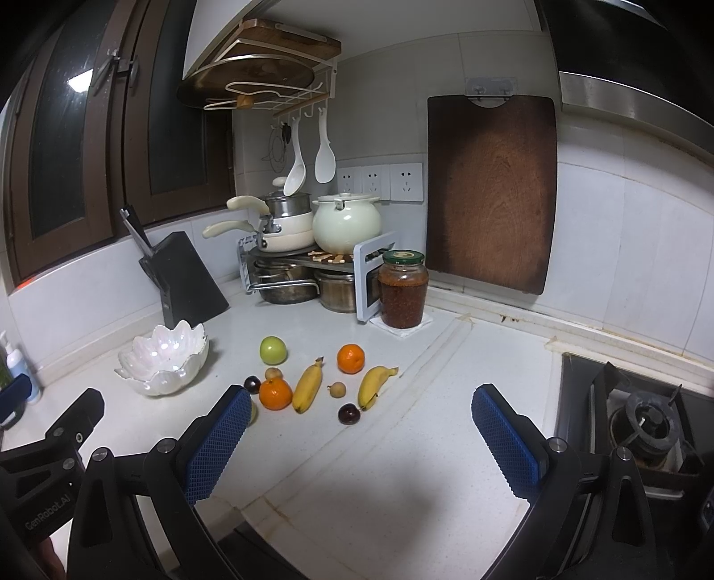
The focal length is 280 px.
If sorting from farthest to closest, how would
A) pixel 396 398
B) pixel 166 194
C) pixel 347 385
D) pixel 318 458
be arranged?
pixel 166 194 > pixel 347 385 > pixel 396 398 > pixel 318 458

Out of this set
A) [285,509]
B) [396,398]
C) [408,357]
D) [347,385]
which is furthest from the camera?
[408,357]

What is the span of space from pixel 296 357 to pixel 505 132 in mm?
573

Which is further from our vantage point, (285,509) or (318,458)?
(318,458)

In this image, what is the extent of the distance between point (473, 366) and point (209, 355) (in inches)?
19.47

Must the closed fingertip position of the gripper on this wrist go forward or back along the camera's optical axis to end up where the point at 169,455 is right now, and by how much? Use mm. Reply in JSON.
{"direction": "back", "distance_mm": 71}

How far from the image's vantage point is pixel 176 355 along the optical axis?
45.6 cm

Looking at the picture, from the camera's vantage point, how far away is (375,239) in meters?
0.54

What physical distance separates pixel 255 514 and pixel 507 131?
26.83 inches

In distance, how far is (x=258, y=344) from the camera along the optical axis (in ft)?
1.70

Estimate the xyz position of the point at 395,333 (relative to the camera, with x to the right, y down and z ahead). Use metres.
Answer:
(0.069, 0.053, 0.541)

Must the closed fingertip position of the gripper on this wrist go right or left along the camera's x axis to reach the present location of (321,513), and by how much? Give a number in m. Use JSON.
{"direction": "left", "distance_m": 0.041}

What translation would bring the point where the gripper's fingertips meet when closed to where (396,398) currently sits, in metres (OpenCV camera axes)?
(0.050, 0.095, 0.250)

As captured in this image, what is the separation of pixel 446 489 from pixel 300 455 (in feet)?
0.57

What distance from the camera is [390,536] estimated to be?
0.633ft

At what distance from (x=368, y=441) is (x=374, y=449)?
0.01m

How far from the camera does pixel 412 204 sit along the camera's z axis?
0.59 m

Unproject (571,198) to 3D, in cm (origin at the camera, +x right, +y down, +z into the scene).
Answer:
(39.1, -20.0, 36.8)

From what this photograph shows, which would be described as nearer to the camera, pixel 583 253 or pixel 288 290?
pixel 583 253

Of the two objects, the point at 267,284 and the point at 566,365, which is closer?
the point at 566,365

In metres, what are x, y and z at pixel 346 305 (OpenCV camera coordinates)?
(-0.032, -0.003, 0.625)

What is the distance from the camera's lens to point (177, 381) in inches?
13.94

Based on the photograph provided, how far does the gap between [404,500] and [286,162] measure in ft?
2.54

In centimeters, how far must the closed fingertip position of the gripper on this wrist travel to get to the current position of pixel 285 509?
21.1

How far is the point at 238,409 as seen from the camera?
9.3 cm

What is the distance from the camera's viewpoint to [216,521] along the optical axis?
19.3cm

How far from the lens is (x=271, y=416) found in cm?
34.7
